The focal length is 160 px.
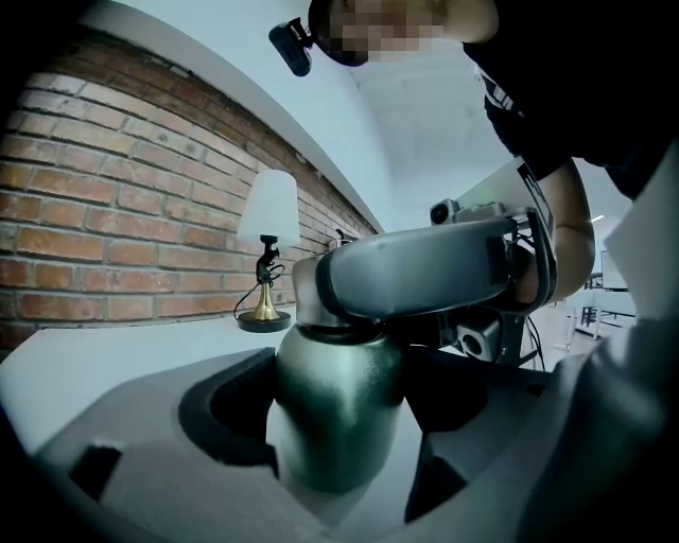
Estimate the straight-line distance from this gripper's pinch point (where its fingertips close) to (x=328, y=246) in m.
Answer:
0.858

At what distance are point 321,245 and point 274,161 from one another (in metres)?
0.472

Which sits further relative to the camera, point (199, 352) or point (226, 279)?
point (226, 279)

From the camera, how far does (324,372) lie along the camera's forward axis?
7.0 centimetres

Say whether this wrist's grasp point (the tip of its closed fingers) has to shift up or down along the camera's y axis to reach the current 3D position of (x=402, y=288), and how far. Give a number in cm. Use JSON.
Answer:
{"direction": "up", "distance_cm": 4.9}

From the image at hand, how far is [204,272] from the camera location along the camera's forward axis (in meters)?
0.354

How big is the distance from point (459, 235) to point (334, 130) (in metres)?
0.992

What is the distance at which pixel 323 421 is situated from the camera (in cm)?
6.6

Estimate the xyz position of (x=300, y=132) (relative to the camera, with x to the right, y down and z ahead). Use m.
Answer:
(-0.158, -0.549, 0.494)

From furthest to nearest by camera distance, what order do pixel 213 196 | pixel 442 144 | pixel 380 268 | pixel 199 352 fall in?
pixel 442 144
pixel 213 196
pixel 199 352
pixel 380 268

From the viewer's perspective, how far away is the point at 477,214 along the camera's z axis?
91 millimetres

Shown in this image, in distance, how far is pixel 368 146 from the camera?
126.3cm

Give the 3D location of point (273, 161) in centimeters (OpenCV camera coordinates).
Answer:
(-27.2, -44.6, 53.7)

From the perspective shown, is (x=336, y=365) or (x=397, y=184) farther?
(x=397, y=184)

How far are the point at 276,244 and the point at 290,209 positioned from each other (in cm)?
9.8

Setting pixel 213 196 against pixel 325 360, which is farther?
pixel 213 196

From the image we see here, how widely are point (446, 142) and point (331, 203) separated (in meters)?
2.799

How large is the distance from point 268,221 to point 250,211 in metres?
0.054

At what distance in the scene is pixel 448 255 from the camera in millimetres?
44

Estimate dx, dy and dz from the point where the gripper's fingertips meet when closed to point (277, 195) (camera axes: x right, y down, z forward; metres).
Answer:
(-0.156, -0.234, 0.226)

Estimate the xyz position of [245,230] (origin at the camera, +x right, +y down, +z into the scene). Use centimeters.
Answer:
(-20.9, -9.4, 31.5)

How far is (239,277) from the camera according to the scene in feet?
1.486

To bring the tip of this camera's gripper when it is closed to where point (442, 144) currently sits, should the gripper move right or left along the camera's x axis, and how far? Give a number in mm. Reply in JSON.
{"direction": "right", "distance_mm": 1762}

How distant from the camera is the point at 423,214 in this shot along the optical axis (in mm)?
2442

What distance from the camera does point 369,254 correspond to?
0.150 feet

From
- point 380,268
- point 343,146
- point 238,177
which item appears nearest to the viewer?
point 380,268

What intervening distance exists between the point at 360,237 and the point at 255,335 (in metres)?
1.267
